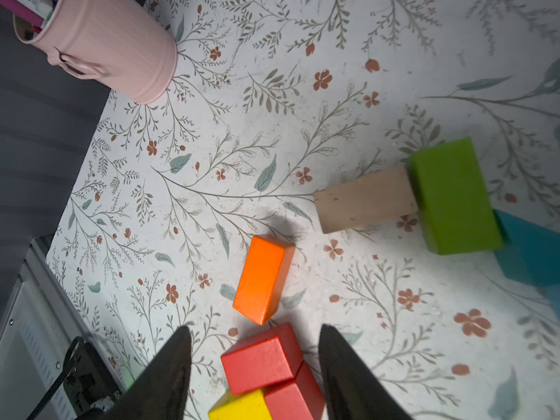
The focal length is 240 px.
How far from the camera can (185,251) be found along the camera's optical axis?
246 millimetres

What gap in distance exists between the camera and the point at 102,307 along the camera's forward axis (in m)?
0.28

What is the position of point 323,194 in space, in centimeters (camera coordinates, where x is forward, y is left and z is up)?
(17.1, -3.0, 1.0)

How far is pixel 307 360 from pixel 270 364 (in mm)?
35

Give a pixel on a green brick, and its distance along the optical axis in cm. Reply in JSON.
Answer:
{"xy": [453, 196], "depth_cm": 14.6}

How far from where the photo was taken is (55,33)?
17.6cm

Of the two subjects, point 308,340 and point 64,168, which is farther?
point 64,168

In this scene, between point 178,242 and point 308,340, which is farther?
point 178,242

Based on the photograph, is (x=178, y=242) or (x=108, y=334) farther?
(x=108, y=334)

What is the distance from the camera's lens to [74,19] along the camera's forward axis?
0.18 m

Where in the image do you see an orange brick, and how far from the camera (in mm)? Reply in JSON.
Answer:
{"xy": [264, 278], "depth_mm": 182}

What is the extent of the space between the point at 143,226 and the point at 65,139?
0.720 feet

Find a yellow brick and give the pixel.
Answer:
(242,407)

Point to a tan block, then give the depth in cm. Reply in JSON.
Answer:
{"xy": [365, 198], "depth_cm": 16.2}

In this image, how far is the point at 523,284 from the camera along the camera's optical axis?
143 millimetres

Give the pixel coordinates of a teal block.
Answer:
(547,251)

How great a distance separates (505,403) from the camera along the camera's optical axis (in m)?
0.16

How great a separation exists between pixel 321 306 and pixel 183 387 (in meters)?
0.15

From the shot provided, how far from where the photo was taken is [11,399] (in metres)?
0.34

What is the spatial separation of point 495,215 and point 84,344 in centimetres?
42.5

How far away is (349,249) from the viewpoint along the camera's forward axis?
19.1 cm

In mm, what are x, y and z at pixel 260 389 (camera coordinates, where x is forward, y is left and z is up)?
(178, 15, -126)
